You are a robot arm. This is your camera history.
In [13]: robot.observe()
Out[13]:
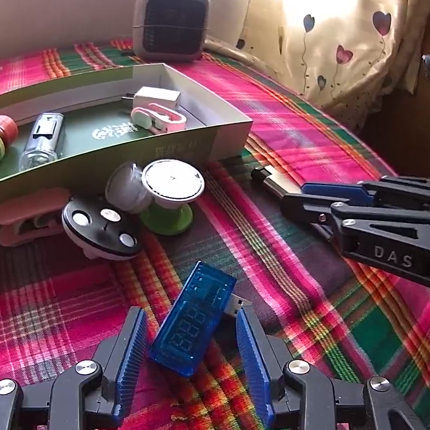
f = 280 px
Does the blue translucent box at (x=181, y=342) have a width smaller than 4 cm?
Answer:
Yes.
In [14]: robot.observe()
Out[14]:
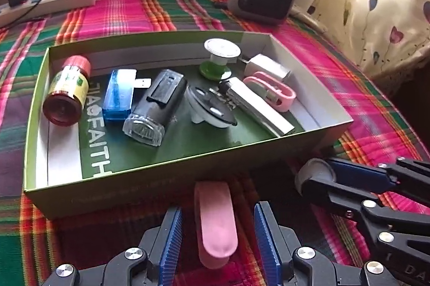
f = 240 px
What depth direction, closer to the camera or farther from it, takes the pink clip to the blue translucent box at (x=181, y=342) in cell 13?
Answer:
Closer.
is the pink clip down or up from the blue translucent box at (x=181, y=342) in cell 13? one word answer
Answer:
Up.
